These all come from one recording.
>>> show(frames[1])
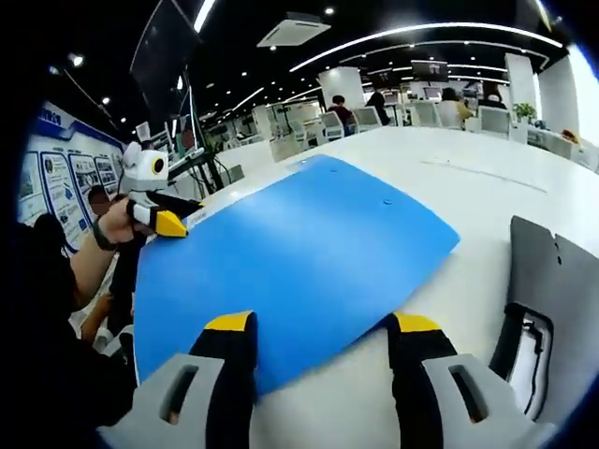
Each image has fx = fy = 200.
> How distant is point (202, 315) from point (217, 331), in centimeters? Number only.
5.9
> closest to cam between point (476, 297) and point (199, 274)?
point (476, 297)
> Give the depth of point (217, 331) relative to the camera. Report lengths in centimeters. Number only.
8.2
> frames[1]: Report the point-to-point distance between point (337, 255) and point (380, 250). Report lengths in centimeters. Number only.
3.6
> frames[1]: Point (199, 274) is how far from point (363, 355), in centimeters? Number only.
16.3
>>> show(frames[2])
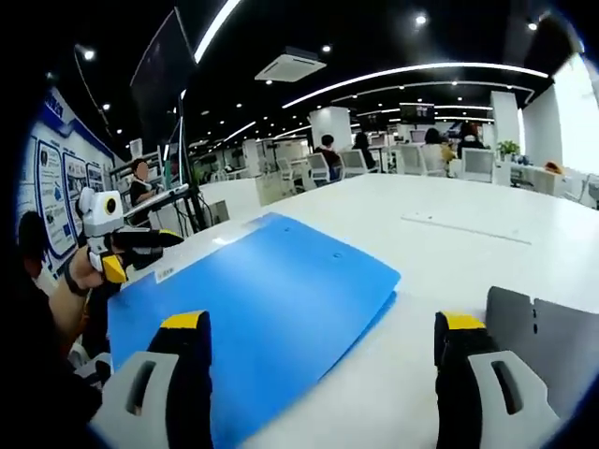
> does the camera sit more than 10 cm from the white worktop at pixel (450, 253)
yes
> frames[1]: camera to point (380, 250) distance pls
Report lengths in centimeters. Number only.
15.6
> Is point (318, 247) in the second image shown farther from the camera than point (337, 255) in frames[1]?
yes
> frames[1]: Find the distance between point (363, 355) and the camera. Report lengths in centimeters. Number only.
10.9
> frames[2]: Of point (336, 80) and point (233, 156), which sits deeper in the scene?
point (233, 156)
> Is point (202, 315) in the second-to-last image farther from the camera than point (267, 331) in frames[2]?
no
